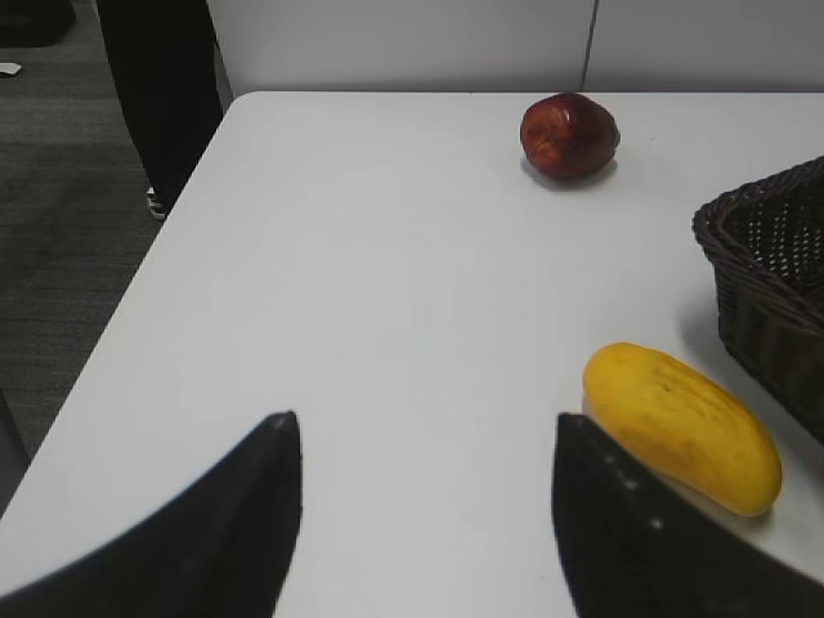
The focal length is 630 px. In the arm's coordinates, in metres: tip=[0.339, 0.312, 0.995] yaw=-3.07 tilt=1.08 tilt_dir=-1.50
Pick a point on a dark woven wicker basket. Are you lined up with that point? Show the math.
Dark woven wicker basket: pixel (774, 276)
Spot straight below the gripper: below the picture
Error right in the picture ≈ 0.195 m
Error up in the picture ≈ 0.187 m
Picture right, in the arm's axes = (cos(yaw), sin(yaw)) = (cos(-3.07), sin(-3.07)) = (-0.997, -0.072)
Picture up, in the arm's axes = (-sin(yaw), cos(yaw)) = (0.072, -0.997)
Move = error right · picture right + error up · picture up = 0.195 · (-0.997, -0.072) + 0.187 · (0.072, -0.997) = (-0.181, -0.200) m
New position = tip + move = (0.339, 0.312) + (-0.181, -0.200) = (0.158, 0.112) m
Length of the move = √((-0.181)² + (-0.200)²) = 0.270 m
Lined up (within 0.02 m)? 0.270 ≥ 0.02, so no
